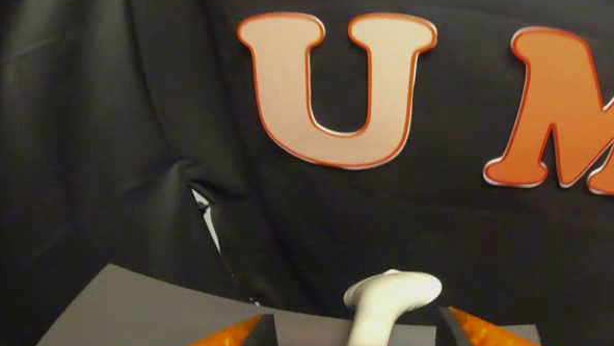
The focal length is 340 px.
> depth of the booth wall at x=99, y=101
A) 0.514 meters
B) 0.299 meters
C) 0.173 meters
A
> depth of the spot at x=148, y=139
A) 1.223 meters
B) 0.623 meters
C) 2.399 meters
B
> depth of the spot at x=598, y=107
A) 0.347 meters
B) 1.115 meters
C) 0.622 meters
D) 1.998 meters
A
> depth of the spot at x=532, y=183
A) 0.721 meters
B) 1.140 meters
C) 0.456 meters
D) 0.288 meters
C
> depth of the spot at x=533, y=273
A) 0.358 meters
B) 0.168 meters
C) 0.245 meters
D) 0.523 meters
D
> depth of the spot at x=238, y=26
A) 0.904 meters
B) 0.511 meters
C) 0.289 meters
B
